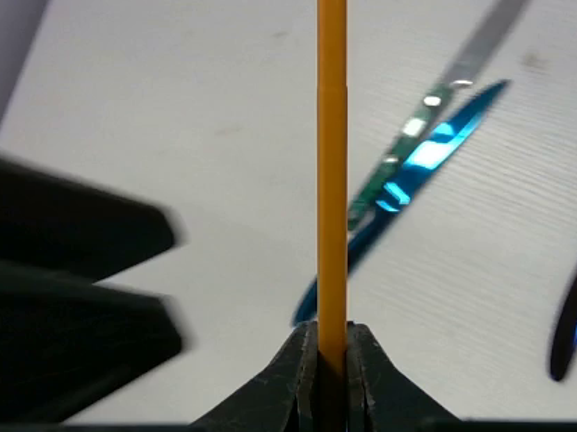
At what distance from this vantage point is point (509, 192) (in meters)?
0.329

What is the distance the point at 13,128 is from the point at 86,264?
47.7 centimetres

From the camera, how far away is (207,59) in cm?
46.7

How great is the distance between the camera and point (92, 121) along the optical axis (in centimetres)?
52.0

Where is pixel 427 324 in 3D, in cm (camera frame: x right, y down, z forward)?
(8.8, 6.9, 33.8)

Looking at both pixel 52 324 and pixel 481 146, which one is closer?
pixel 52 324

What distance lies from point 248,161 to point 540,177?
8.31 inches

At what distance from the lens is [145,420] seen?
0.430 meters

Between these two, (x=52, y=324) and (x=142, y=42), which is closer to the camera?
(x=52, y=324)

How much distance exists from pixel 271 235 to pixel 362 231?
2.90 inches

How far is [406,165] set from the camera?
1.186 feet

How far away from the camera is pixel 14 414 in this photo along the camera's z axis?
4.11 inches

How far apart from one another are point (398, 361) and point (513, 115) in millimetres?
171

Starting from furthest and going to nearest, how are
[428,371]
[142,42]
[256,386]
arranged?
[142,42], [428,371], [256,386]

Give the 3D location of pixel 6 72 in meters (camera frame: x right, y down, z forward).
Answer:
(-0.296, -0.150, 0.611)

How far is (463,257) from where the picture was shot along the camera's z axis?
1.098 ft

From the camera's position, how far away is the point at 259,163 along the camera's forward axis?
1.386ft
